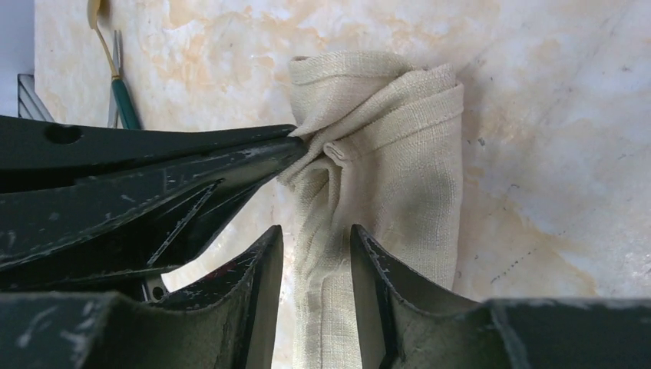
(1) Assuming grippers parked at each side edge of the image and the closer one picks things up, will the left gripper pick up the teal handle?
Solution: yes
(2) If the teal handle slid straight toward the gripper, which way would it move across this image, right or left?
Solution: right
